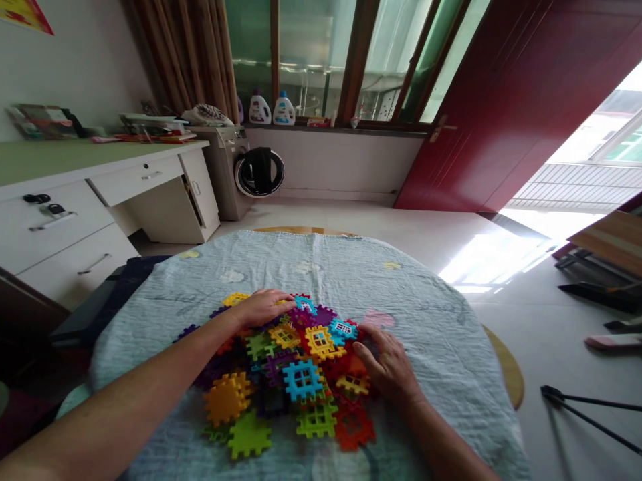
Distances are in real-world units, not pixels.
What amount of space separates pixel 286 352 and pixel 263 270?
0.920ft

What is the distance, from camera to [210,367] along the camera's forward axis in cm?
32.9

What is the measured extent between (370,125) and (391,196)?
38.71 inches

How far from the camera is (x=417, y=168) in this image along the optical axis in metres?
1.996

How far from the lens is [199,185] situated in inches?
44.03

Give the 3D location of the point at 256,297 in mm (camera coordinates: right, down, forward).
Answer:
(-120, 140, 378)

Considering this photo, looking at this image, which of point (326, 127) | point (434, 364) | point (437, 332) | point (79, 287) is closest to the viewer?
point (434, 364)

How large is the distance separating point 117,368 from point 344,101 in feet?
7.916

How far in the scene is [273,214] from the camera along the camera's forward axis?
1.961 meters

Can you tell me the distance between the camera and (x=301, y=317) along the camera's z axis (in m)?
0.398

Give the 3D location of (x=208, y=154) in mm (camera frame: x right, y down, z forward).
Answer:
(-708, -719, 1228)

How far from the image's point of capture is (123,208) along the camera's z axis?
1.107m

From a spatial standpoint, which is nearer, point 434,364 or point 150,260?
point 434,364

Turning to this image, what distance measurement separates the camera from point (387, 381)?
0.316 m

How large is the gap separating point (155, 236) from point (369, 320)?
148.8cm

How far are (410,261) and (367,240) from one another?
170 mm

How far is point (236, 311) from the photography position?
32.6 cm

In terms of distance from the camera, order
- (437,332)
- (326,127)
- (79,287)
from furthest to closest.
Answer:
(326,127), (79,287), (437,332)

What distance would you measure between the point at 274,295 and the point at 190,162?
1083 mm

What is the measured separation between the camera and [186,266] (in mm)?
539

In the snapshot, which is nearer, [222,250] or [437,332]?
[437,332]

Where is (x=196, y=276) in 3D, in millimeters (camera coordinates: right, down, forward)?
(-324, 124, 514)
